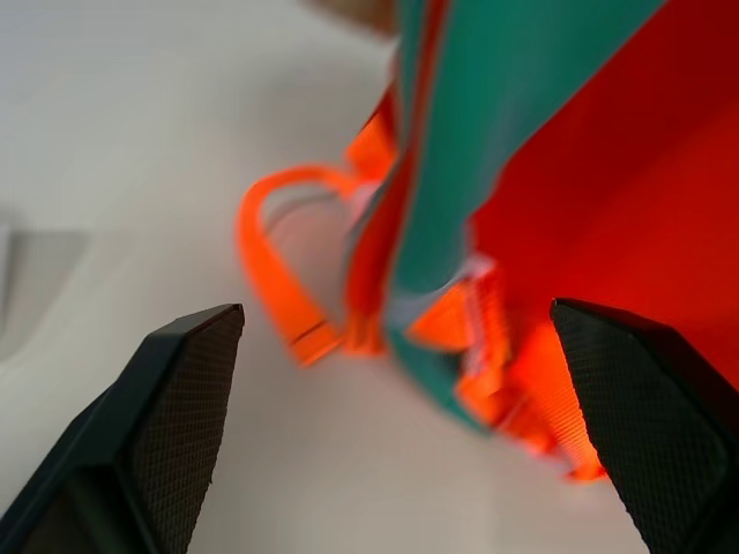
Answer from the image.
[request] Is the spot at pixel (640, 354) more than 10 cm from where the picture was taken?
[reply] no
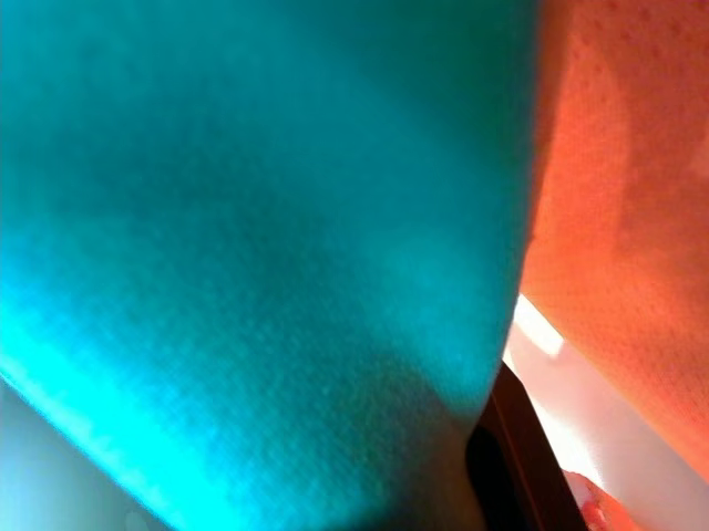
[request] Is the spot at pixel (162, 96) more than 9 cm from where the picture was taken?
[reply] no
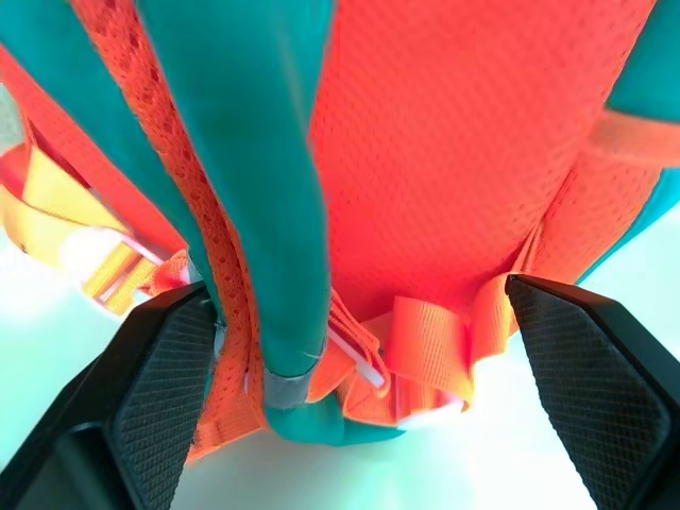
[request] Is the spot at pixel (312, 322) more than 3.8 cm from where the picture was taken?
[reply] yes
